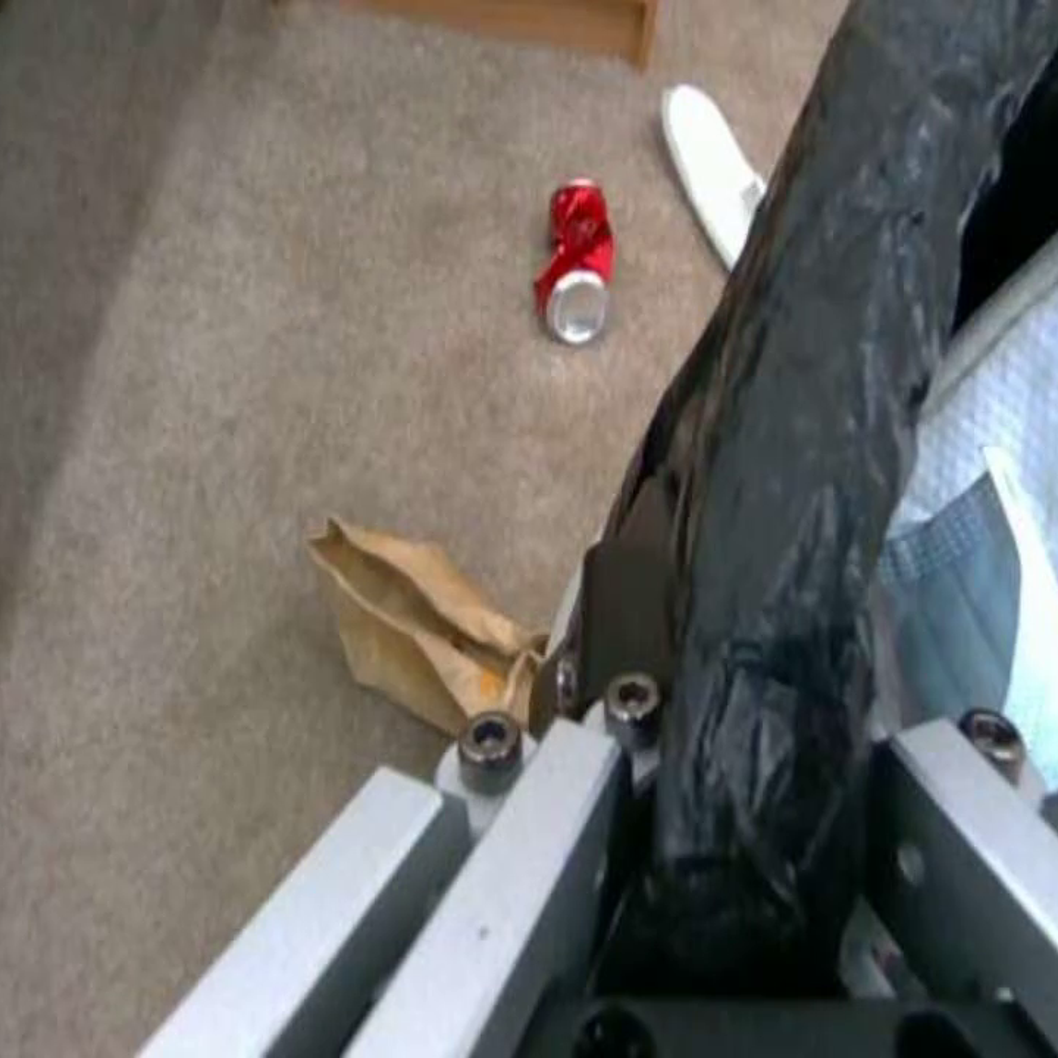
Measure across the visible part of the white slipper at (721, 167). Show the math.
True span ≈ 7.0 cm
Edge pixels: (683, 188), (743, 156)
Span in pixels = sqrt((743 - 683)^2 + (188 - 156)^2) = 68 px
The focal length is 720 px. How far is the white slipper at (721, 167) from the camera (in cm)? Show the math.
Distance from the camera = focal length * true span / span in pixels = 720 * 7.0 / 68 = 74.1 cm
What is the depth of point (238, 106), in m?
0.659
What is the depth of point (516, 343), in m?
0.612
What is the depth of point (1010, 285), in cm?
17.1
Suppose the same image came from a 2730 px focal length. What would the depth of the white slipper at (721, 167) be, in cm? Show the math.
Distance from the camera = focal length * true span / span in pixels = 2730 * 7.0 / 68 = 281.0 cm
